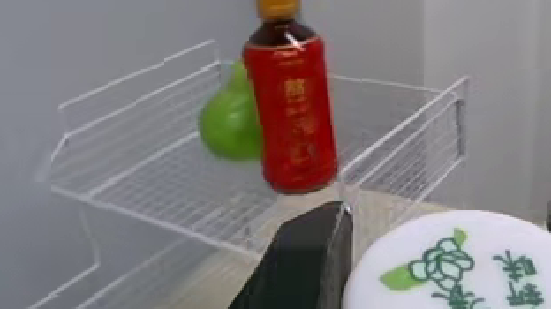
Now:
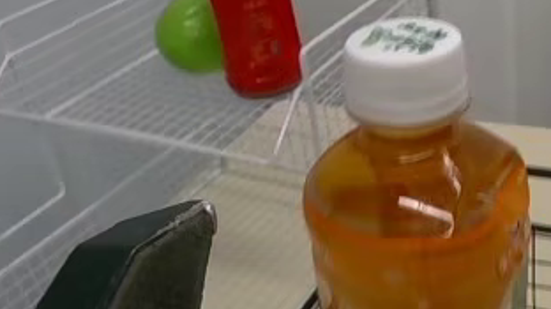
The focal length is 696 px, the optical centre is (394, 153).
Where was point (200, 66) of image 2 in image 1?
[238, 154]
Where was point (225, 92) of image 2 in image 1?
[260, 184]
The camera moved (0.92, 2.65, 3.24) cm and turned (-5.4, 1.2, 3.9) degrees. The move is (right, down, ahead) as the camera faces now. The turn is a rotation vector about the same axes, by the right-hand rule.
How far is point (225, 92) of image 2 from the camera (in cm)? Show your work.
In image 1: (260, 184)
Lens distortion: small
With the camera's turn undone = (260, 184) rotated by (5.4, -1.2, -3.9) degrees = (245, 128)
Shift in y = 128 - 92 = 36 px
Pixels from centre = 128 - 153 = -25 px
Depth = (focal length × move down - pixels from centre × move ahead) / shift = (696 × 2.65 - (-25) × 3.24) / 36 = (1844.4 - (-81)) / 36 = 1925.4 / 36 = 53.5 cm
